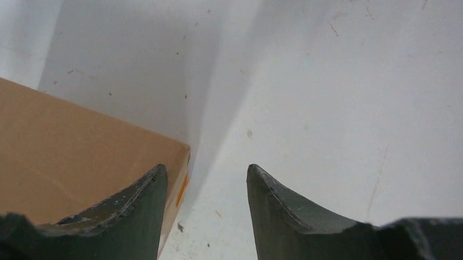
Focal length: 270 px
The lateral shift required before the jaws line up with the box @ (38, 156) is 10 cm to the left.
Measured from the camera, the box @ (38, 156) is 16 cm away.
